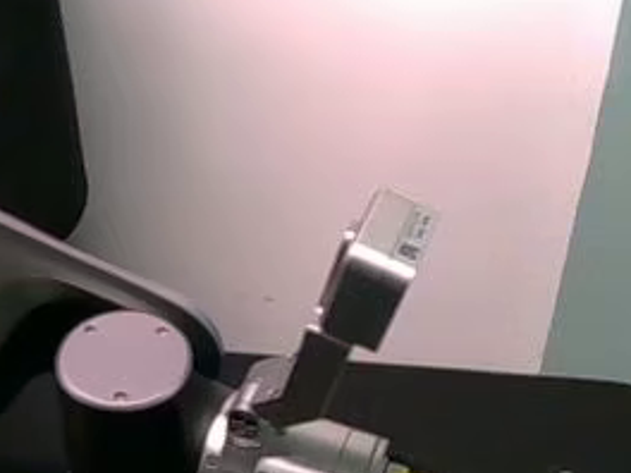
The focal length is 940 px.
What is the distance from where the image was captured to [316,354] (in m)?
0.336

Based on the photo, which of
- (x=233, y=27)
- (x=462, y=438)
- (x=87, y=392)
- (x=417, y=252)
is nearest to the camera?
(x=417, y=252)

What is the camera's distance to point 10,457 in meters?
0.626

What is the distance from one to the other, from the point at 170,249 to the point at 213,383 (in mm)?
687

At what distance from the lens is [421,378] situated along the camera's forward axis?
0.817 m

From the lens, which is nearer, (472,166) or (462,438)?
(462,438)

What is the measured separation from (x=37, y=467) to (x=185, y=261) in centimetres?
49.2

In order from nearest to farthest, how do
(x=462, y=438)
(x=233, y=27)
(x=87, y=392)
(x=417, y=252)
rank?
(x=417, y=252) → (x=87, y=392) → (x=462, y=438) → (x=233, y=27)

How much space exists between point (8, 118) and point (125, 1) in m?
0.261

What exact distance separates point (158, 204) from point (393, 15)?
1.084ft

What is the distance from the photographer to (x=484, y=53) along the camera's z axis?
104.0 centimetres

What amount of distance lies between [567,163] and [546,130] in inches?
1.96

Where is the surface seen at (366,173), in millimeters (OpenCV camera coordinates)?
(59, -70, 1075)

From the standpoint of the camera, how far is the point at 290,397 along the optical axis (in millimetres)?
361

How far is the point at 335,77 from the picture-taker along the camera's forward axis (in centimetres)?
103.4

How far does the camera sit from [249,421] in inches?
15.33

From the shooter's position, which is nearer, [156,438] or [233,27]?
[156,438]

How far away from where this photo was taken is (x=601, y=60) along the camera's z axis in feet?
3.457

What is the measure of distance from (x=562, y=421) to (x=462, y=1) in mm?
476

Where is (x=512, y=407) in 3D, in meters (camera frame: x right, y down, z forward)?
(0.168, 0.146, 0.790)

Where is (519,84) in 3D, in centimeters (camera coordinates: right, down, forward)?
(22.7, -16.7, 105.5)

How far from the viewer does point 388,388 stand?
0.791 m

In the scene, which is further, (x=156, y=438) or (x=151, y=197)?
(x=151, y=197)
